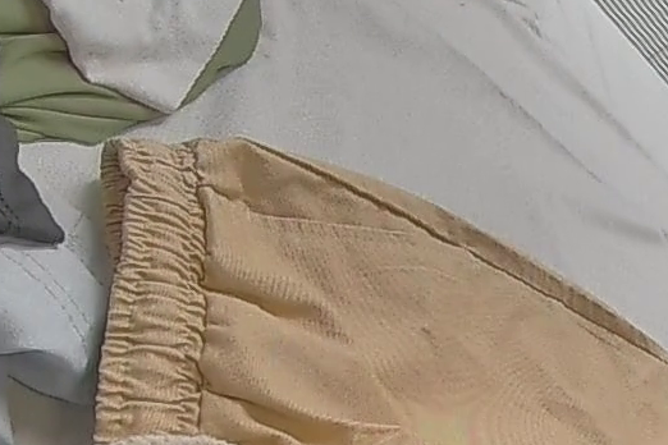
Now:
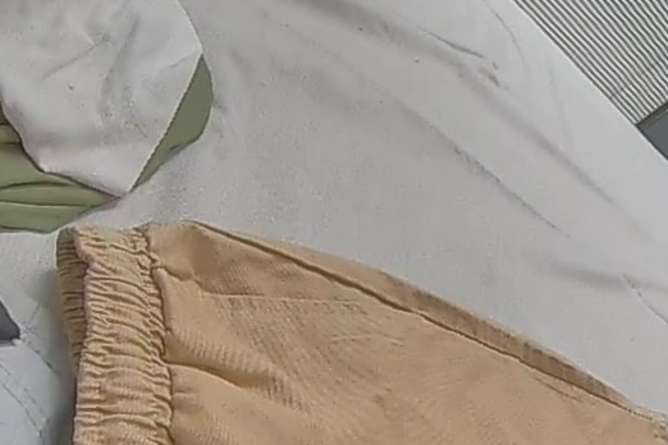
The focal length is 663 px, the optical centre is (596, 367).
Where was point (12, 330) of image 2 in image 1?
[55, 233]
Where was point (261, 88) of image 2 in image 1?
[309, 19]
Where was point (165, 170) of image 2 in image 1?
[213, 90]
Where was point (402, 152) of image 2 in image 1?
[448, 92]
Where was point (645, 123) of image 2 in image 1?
out of view
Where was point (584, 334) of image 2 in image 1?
[624, 285]
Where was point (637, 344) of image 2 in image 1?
out of view
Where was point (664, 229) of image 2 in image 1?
out of view
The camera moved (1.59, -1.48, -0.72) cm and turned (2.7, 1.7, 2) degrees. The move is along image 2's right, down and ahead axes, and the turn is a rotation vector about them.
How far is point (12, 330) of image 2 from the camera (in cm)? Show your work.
Same point in image 1: (55, 233)
Lens distortion: too large to triangulate
Estimated depth: about 16.4 cm
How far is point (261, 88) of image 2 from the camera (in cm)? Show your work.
Same point in image 1: (309, 19)
Lens distortion: too large to triangulate
Estimated depth: about 35.7 cm
